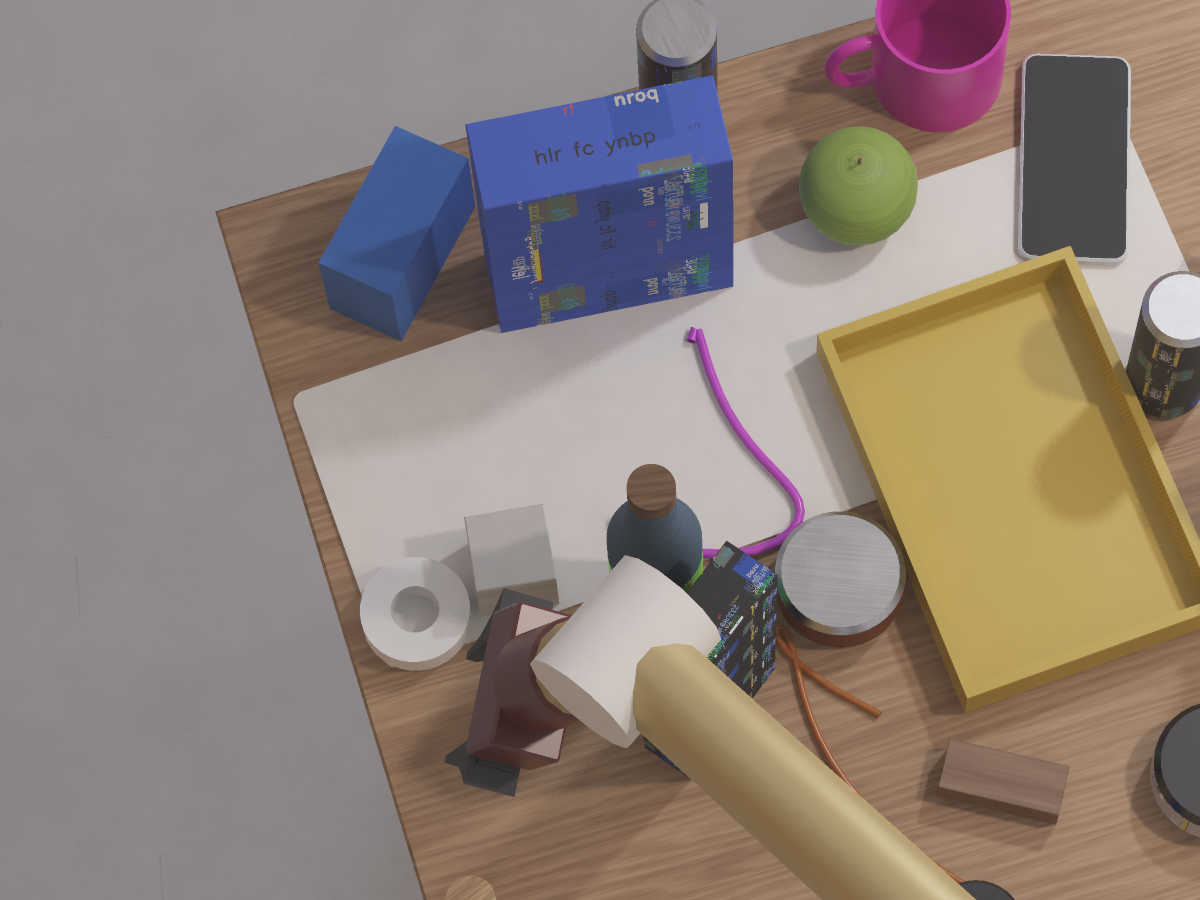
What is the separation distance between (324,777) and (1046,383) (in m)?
1.03

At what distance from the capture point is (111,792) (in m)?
3.56

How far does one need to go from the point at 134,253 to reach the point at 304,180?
169 millimetres

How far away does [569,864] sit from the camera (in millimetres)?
2637

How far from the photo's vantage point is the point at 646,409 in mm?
2742

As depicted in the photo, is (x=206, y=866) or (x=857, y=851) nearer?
(x=857, y=851)

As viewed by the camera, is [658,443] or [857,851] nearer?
[857,851]

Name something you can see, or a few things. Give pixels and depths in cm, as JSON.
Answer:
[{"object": "tray", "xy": [1017, 477], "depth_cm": 271.3}, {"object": "can", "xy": [1168, 347], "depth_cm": 261.1}]

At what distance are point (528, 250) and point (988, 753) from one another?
17.22 inches

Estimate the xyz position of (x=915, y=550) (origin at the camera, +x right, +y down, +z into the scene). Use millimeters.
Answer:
(205, 65, 2667)

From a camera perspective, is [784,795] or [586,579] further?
[586,579]

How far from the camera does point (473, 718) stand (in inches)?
95.79

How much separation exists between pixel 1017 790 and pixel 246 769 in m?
1.10

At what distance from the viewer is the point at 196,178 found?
147.96 inches

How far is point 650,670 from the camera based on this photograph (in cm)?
224.8

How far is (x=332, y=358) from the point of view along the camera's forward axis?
2.77 m

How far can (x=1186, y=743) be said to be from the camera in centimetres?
261.6

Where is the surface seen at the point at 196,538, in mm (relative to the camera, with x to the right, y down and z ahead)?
(-357, 78, 3636)
